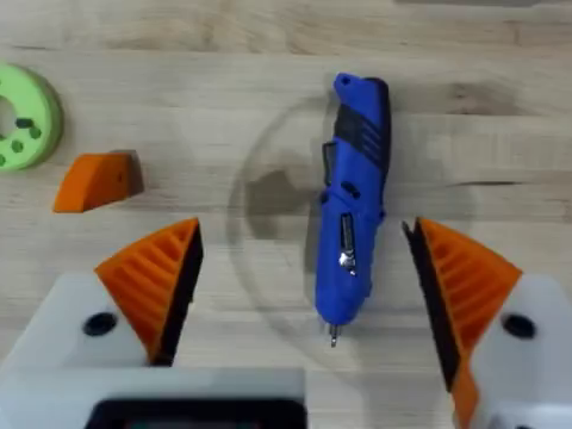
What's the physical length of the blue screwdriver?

7.8 inches.

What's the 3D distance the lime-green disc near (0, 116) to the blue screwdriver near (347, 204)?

12.0 inches.

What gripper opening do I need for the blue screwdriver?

2.0 inches.

